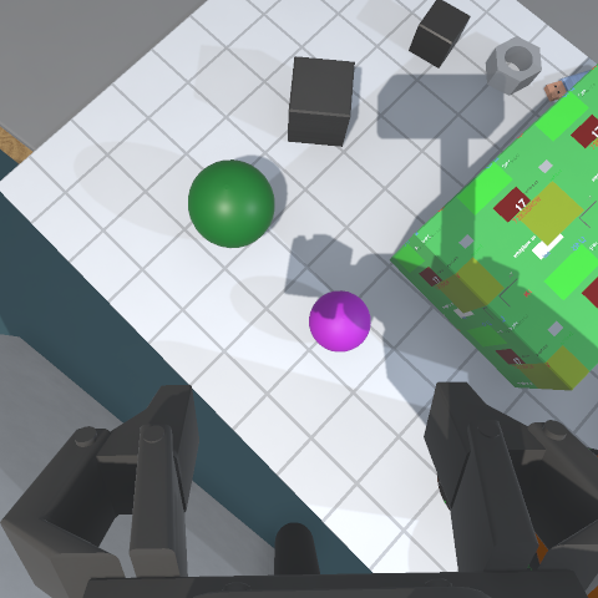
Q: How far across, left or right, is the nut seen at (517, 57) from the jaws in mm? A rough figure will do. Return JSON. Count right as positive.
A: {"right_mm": 174}
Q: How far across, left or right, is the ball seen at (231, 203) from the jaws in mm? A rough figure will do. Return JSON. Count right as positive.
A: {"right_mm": -36}
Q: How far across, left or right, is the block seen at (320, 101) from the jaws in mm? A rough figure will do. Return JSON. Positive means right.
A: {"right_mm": 21}
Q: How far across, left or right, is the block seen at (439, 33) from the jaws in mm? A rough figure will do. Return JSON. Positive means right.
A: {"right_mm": 107}
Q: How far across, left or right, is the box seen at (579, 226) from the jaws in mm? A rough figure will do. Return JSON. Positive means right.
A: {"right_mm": 166}
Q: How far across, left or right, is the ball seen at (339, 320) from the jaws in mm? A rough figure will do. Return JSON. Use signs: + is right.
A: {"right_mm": 29}
